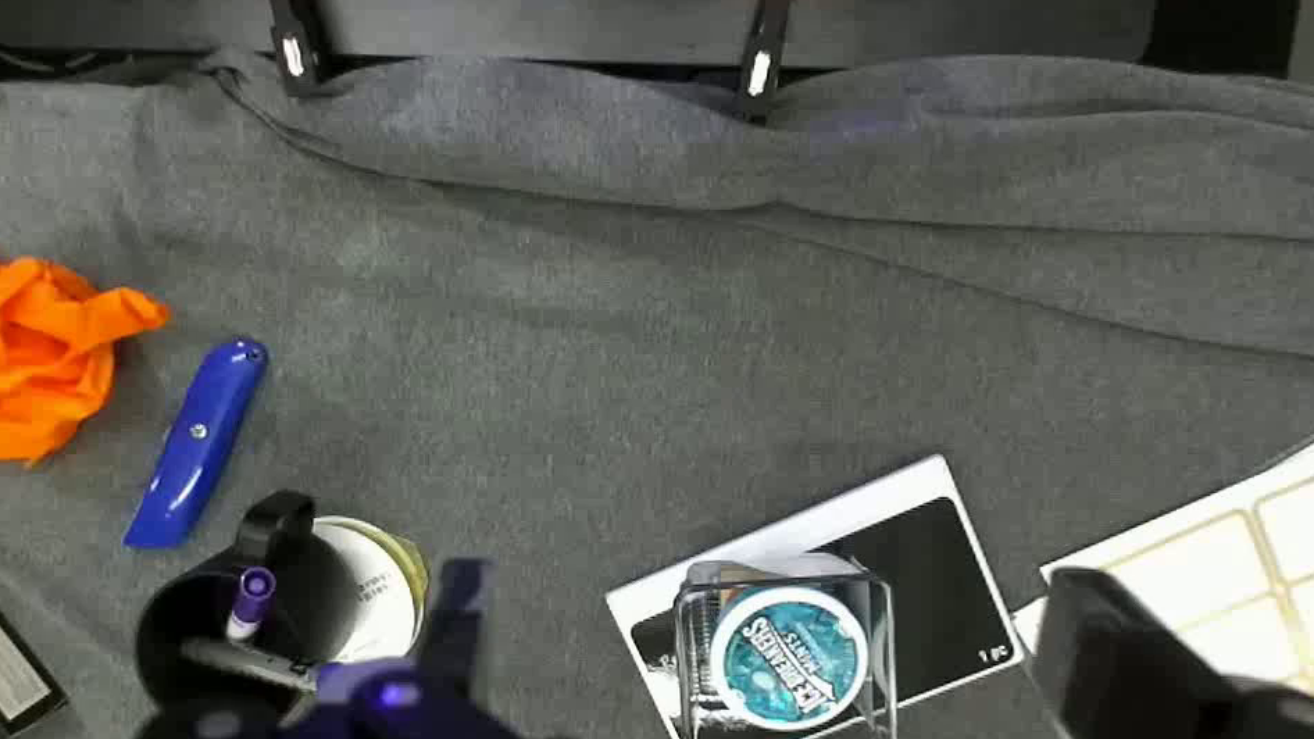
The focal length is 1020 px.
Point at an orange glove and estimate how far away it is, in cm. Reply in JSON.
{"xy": [25, 357], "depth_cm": 53.3}
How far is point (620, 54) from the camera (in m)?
0.53
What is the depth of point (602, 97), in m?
0.52
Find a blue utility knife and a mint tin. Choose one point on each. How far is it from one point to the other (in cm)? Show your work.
Blue utility knife: pixel (199, 442), depth ≈ 56.6 cm
Mint tin: pixel (789, 660), depth ≈ 50.1 cm
Gap across the image ≈ 33.4 cm
Depth gap = 56.6 - 50.1 = 6.5 cm
Distance = sqrt(gap across the image^2 + depth gap^2) = sqrt(33.4^2 + 6.5^2) = 34.0 cm
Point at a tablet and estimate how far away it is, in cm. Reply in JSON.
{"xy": [928, 585], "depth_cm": 56.8}
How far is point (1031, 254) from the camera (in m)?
0.53
